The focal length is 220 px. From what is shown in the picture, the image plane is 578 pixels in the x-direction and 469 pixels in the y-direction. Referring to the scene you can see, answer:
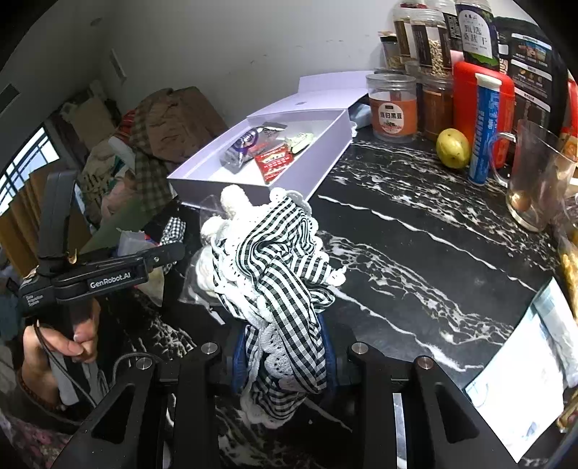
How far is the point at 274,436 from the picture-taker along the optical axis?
11.4 centimetres

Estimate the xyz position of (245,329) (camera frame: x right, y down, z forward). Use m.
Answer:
(-0.017, 0.036, 0.092)

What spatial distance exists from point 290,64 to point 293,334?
72.6 cm

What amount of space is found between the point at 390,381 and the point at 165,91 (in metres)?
1.072

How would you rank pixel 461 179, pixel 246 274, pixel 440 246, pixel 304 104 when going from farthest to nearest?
pixel 304 104 → pixel 461 179 → pixel 440 246 → pixel 246 274

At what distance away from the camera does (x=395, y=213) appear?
0.214 meters

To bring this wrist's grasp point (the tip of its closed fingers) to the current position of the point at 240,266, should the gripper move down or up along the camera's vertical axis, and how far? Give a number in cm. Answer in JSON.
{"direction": "up", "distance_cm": 2.7}

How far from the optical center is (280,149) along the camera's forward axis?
14.27 inches

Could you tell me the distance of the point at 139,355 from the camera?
7.17 inches

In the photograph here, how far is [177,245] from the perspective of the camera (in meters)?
0.203

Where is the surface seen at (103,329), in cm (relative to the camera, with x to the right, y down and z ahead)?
(-25.9, 11.9, 22.0)

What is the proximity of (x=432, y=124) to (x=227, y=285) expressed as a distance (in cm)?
38.3

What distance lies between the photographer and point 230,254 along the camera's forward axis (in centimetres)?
10.2

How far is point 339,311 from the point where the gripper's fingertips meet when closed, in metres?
0.058

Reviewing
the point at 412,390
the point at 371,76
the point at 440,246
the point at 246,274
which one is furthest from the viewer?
the point at 371,76

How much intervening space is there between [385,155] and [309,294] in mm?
288

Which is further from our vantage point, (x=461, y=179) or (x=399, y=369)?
(x=461, y=179)

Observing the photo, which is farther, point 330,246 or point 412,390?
point 330,246

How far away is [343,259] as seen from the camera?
0.649ft

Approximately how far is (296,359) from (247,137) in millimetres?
358

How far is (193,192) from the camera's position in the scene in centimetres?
30.1

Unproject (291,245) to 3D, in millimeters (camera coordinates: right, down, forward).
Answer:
(3, 0, 113)

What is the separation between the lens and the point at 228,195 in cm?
13.6

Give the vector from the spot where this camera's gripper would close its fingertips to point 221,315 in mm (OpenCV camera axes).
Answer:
(-60, 28, 64)

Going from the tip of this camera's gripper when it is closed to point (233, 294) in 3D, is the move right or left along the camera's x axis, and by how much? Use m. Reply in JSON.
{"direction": "left", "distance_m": 0.024}

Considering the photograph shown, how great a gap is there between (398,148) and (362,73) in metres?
0.297

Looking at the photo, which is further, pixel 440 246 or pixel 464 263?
pixel 440 246
